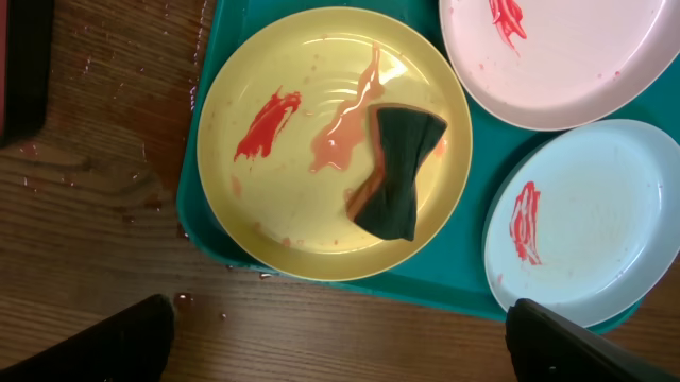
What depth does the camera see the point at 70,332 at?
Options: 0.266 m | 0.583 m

0.266 m

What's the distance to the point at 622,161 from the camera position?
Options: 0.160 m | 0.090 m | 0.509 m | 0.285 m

0.285 m

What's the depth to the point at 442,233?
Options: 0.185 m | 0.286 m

0.286 m

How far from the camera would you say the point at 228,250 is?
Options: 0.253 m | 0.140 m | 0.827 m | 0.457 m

0.253 m

